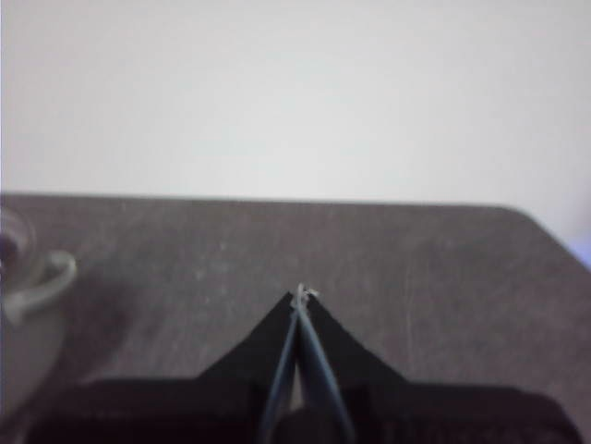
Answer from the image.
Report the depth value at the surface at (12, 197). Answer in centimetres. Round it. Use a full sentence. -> The distance from the camera to the surface at (12, 197) is 77 cm.
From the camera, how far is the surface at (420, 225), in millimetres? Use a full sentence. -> The surface at (420, 225) sits 714 mm from the camera.
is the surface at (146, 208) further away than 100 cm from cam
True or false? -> False
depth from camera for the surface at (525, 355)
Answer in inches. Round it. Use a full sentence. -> From the viewpoint of this photo, the surface at (525, 355) is 17 in away.
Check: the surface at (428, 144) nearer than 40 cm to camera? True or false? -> False
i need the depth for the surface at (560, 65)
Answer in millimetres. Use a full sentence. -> The surface at (560, 65) is at a depth of 677 mm.
